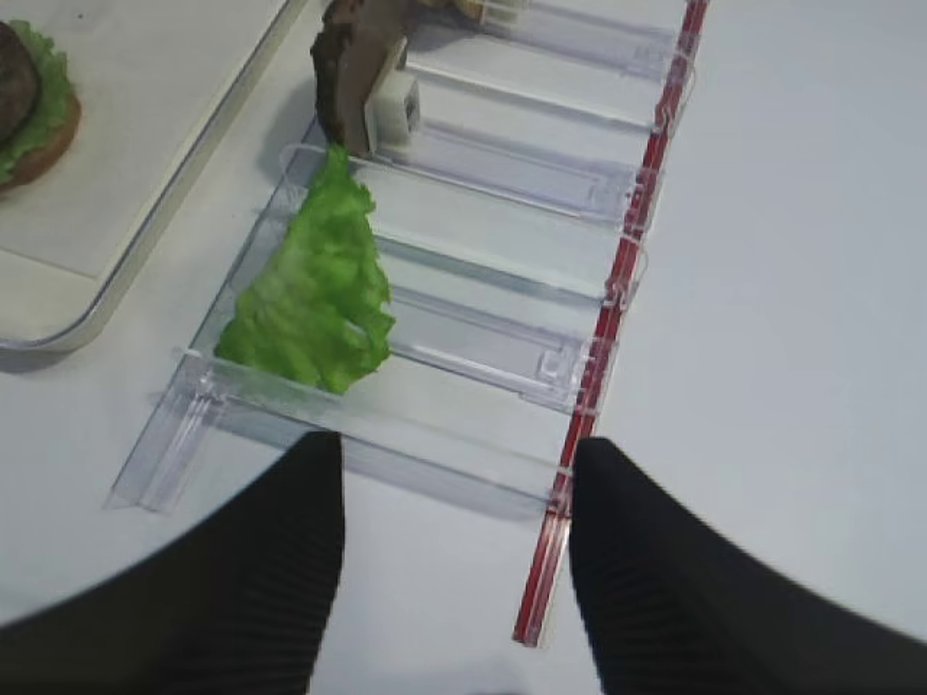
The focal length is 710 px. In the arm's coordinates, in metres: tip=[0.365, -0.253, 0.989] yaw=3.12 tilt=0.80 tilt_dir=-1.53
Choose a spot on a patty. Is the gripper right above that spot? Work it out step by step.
Patty: pixel (21, 86)
Going straight down, the gripper lands at: (485, 571)
Error right in the picture ≈ -0.231 m
Error up in the picture ≈ 0.227 m
Picture right, in the arm's axes = (cos(yaw), sin(yaw)) = (cos(3.12), sin(3.12)) = (-1.000, 0.022)
Picture up, in the arm's axes = (-sin(yaw), cos(yaw)) = (-0.022, -1.000)
Move = error right × picture right + error up × picture up = -0.231 × (-1.000, 0.022) + 0.227 × (-0.022, -1.000) = (0.226, -0.232) m
Target = tip + move = (0.365, -0.253) + (0.226, -0.232) = (0.591, -0.485) m
Length of the move = √(0.226² + (-0.232)²) = 0.324 m
Lined up (within 0.02 m)? 0.324 ≥ 0.02, so no
